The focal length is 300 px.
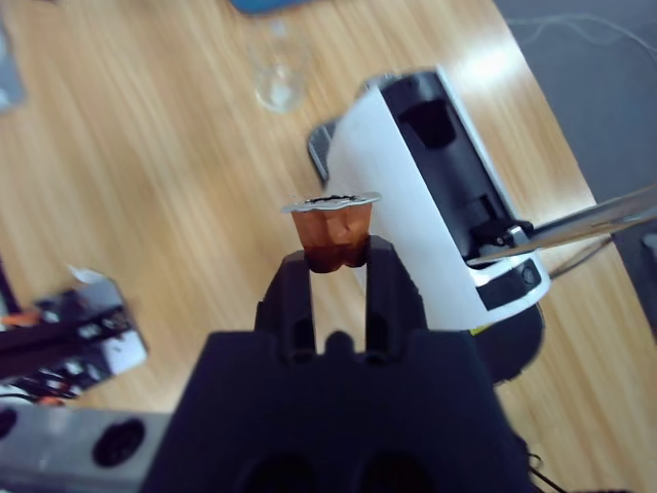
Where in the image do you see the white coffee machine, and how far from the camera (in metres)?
(426,194), 0.214 metres

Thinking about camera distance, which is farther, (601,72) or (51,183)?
(601,72)

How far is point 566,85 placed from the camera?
1.427 metres

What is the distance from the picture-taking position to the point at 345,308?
0.411 m

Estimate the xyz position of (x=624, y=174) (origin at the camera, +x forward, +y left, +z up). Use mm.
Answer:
(1442, -1391, 420)

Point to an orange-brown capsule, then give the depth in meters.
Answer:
(332, 230), 0.110 meters

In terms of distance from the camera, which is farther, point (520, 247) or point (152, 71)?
point (152, 71)

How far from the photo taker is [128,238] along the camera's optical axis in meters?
0.372

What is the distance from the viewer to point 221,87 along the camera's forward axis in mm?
408

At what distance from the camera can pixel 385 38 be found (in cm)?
45.3

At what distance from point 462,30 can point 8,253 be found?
2.287ft

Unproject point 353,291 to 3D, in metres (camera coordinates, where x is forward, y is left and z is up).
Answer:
(0.415, -0.023, -0.041)

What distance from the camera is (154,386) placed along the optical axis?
14.36 inches

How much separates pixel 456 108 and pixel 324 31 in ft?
1.059

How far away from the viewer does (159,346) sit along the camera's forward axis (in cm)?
36.8

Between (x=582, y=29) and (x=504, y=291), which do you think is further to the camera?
(x=582, y=29)

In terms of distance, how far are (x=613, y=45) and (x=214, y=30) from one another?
2.112m

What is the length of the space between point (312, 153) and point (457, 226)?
0.245m

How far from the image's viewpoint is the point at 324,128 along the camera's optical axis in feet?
1.327
